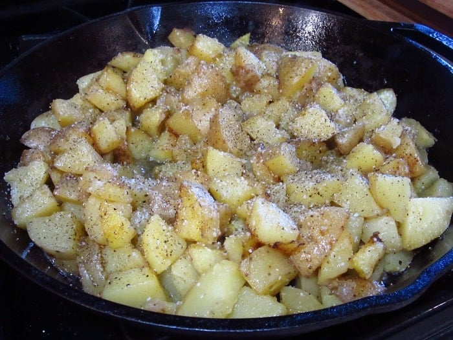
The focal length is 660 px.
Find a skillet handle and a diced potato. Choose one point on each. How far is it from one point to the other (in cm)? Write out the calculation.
Skillet handle: at (420, 36), depth ≈ 53.8 cm
Diced potato: at (213, 292), depth ≈ 39.3 cm
Difference across the image ≈ 24.5 cm
Depth difference = 53.8 - 39.3 = 14.5 cm
Straight-line distance = √(difference across the image² + depth difference²) = √(24.5² + 14.5²) = 28.5 cm
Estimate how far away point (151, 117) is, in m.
0.510
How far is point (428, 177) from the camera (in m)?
0.473
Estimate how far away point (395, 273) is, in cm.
43.2
